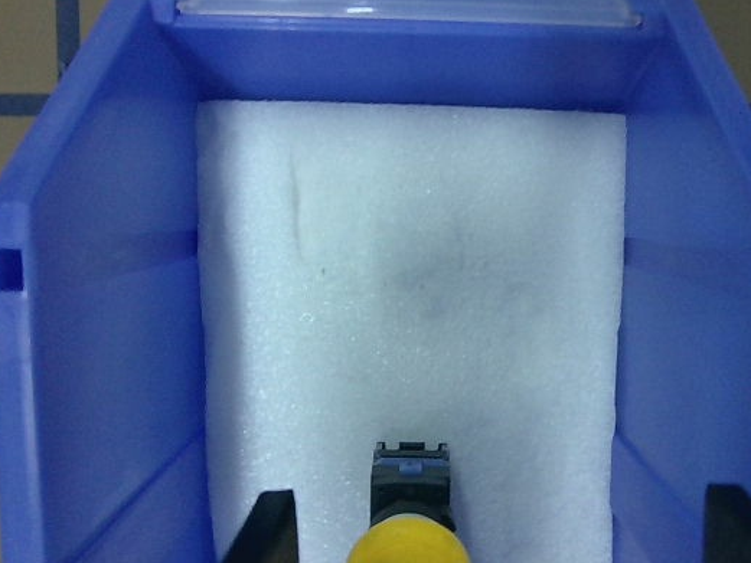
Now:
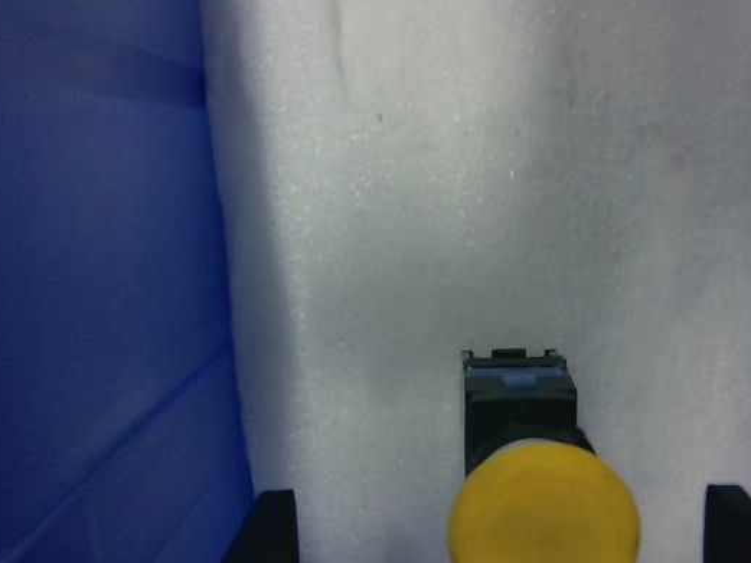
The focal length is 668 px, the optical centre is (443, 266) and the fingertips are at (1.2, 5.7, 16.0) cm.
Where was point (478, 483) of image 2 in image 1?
[364, 542]
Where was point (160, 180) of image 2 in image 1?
[162, 317]
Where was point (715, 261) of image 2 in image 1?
[565, 382]
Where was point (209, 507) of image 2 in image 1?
[181, 556]
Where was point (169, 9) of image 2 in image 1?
[176, 196]
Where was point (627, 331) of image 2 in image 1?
[501, 432]
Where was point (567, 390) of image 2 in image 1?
[443, 478]
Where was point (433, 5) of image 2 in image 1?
[365, 196]
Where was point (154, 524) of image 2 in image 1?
out of view
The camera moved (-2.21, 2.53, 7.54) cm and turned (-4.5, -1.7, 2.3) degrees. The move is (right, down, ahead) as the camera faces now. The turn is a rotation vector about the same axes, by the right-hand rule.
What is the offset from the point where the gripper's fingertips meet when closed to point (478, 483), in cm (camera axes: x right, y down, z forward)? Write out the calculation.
Same point in image 1: (364, 542)
Lens distortion: small
With the camera's turn undone = (364, 542) rotated by (4.5, 1.7, -2.3) degrees = (396, 484)
Shift in x = 396 - 478 = -82 px
Pixels from centre = 396 - 443 = -47 px
Depth = (focal length · move right - pixels from centre · move ahead) / shift = (668 · (-2.21) - (-47) · 7.54) / (-82) = (-1476.28 - (-354.38)) / (-82) = -1121.9 / (-82) = 13.7 cm
Right of the camera = (x - centre x) · depth / focal length = (478 - 443) · 13.7 / 668 = 0.7 cm
Down from the camera = (y - centre y) · depth / focal length = (483 - 266) · 13.7 / 668 = 4.5 cm
From the fingertips = (right, down, depth) - fingertips = (0.7, 4.5, 13.7) - (1.2, 5.7, 16.0) = (-0.5, -1.2, -2.3) cm
Would closing now pinch that exact spot? maybe
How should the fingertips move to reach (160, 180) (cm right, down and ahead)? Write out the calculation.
Same point in image 1: (162, 317)
Lens distortion: small
With the camera's turn undone = (162, 317) rotated by (4.5, 1.7, -2.3) degrees = (187, 275)
Shift in y = 275 - 180 = 95 px
Pixels from centre = 275 - 266 = 9 px
Depth = (focal length · move down - pixels from centre · move ahead) / shift = (668 · 2.53 - 9 · 7.54) / 95 = (1690.04 - 67.86) / 95 = 1622.18 / 95 = 17.1 cm
Right of the camera = (x - centre x) · depth / focal length = (160 - 443) · 17.1 / 668 = -7.2 cm
Down from the camera = (y - centre y) · depth / focal length = (180 - 266) · 17.1 / 668 = -2.2 cm
From the fingertips = (right, down, depth) - fingertips = (-7.2, -2.2, 17.1) - (1.2, 5.7, 16.0) = (-8.4, -7.9, 1.1) cm
Would closing now pinch that exact spot? no
